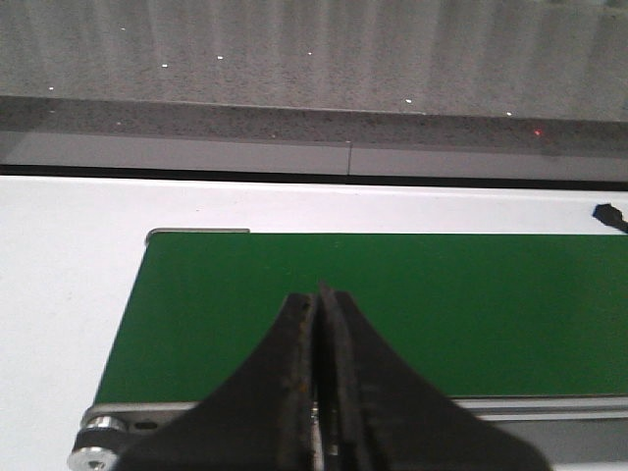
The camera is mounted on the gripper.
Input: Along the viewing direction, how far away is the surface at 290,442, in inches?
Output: 2.4 in
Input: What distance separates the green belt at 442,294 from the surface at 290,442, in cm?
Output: 29.5 cm
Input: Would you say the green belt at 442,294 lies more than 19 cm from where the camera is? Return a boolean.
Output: true
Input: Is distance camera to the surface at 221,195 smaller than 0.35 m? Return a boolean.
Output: false
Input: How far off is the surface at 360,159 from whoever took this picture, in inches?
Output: 22.7 in
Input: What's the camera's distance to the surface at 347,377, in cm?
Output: 8.1 cm
